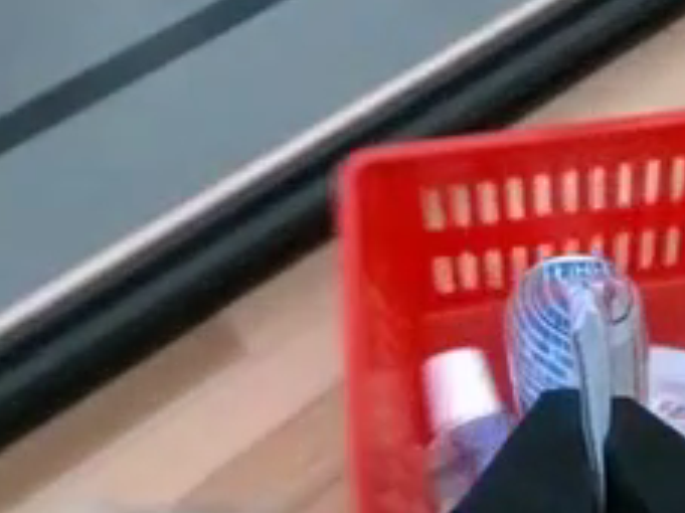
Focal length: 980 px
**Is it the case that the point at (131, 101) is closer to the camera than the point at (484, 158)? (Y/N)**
N

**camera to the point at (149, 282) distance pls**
Approximately 27.4 cm

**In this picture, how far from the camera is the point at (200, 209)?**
Approximately 28.3 cm

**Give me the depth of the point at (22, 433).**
Approximately 26.9 cm

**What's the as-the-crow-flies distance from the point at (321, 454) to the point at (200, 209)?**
Approximately 7.7 cm

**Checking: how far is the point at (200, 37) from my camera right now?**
Approximately 154.0 cm

